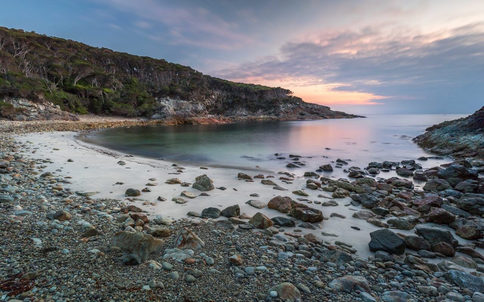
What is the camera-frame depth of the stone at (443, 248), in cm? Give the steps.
Opposite edges: (431, 244), (455, 253)
Physical span across the line of sight ≈ 38.2 cm
Span in the image = sqrt((455 - 431)^2 + (253 - 244)^2) = 26 px
Focal length ≈ 220 px
Depth = focal length * physical span / span in the image = 220 * 38.2 / 26 = 323.2 cm
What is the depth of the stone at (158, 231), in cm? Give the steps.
Opposite edges: (148, 228), (170, 235)
Physical span across the line of sight ≈ 34.3 cm
Span in the image = sqrt((170 - 148)^2 + (235 - 228)^2) = 23 px
Depth = focal length * physical span / span in the image = 220 * 34.3 / 23 = 328.1 cm
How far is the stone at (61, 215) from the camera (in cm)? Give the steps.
Opposite edges: (53, 215), (70, 215)
Physical span across the line of sight ≈ 28.5 cm
Span in the image = 70 - 53 = 17 px
Depth = focal length * physical span / span in the image = 220 * 28.5 / 17 = 368.8 cm
